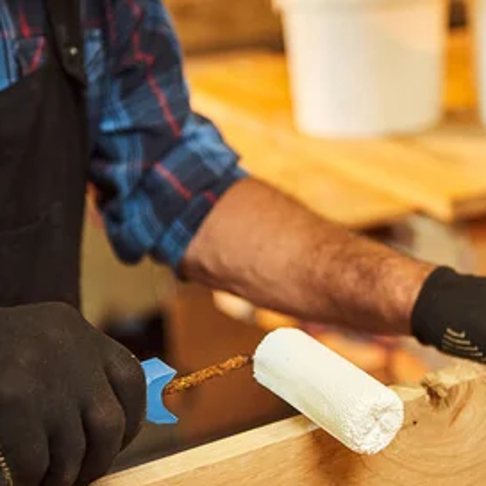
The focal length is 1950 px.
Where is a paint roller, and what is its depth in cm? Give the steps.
Pixel: (299, 388)
Edge pixels: (143, 363), (402, 406)
Apparent span = √((402 − 143)² + (406 − 363)²) = 263 px
True span ≈ 17.7 cm
Depth = focal length × true span ÷ apparent span = 1950 × 17.7 ÷ 263 = 131.2 cm
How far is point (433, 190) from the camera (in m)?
2.073
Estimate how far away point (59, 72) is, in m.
1.650
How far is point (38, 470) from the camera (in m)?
1.242
